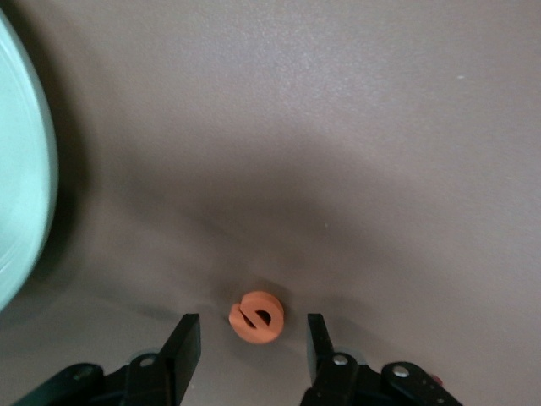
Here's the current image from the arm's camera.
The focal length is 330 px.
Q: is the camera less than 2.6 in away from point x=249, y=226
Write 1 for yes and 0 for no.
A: 0
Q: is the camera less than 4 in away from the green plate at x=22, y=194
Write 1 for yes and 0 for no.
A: 0
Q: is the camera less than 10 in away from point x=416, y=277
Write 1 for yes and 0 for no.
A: 1
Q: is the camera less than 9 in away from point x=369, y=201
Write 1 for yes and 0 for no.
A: 1
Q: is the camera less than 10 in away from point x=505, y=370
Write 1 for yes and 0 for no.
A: 1
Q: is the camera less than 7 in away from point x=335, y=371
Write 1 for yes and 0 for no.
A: 1
